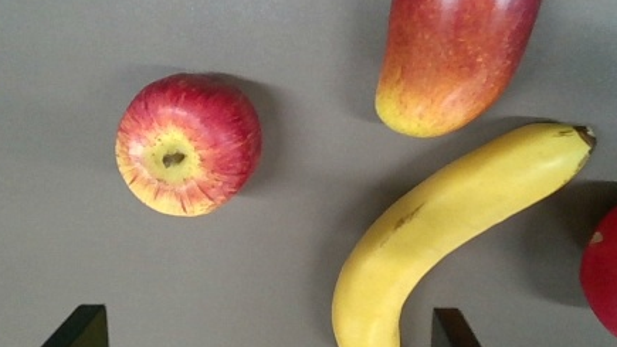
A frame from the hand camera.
Q1. How far should the jaws open to grab the small red apple at x=190, y=131 (millimeters)? A rough figure will do.
A1. 74 mm

Q2. If you measured straight from the small red apple at x=190, y=131 to the banana at x=534, y=159 with a ruler, what would you get (millimeters)? A rough figure will do.
A2. 167 mm

Q3. Distance of the banana from the lens (millimeters)? A rough figure will do.
A3. 269 mm

